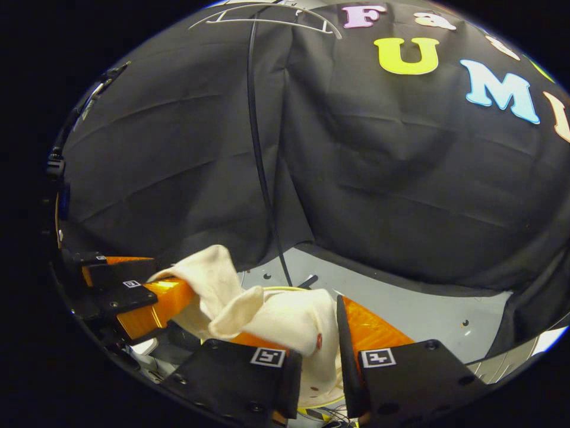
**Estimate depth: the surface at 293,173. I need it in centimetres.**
About 89.8 cm.

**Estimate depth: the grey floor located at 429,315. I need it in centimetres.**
About 50.8 cm.

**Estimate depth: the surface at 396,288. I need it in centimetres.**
About 70.0 cm.

